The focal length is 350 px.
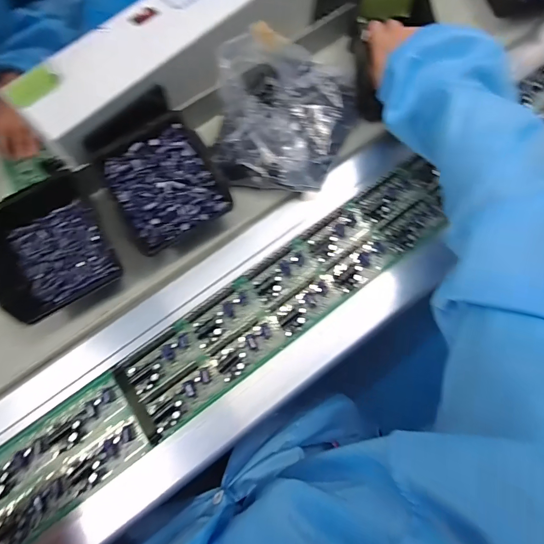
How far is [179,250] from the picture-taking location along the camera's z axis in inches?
16.73

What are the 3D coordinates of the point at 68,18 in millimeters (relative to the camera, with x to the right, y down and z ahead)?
(-391, -489, 659)

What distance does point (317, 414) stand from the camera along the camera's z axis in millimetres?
554

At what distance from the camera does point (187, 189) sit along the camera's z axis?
1.311 feet

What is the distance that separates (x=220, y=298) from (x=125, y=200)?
0.506 ft

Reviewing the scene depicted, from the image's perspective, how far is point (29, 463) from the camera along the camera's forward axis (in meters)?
0.379

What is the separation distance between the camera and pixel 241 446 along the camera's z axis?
0.526 meters

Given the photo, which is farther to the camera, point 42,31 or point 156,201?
point 42,31

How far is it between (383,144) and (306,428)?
43.0cm

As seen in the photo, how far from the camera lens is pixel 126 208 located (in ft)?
1.275

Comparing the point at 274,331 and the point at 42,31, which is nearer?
the point at 274,331

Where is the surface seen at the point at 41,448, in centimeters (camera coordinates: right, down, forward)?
(-24.3, 18.5, 38.1)

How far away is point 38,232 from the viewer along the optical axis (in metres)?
0.411

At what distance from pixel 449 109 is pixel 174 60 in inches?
12.81

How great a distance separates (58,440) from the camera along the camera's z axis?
0.382 meters

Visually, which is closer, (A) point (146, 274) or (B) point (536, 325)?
(B) point (536, 325)

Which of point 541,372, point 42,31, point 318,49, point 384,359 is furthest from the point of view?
point 42,31

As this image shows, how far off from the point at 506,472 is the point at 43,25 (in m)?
0.876

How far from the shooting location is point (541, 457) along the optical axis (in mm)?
158

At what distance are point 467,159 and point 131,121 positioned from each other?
38.0 centimetres

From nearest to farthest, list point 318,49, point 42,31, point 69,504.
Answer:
point 69,504
point 318,49
point 42,31

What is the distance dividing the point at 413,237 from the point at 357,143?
0.143m

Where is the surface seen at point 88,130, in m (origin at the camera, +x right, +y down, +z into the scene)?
(-0.209, -0.163, 0.397)
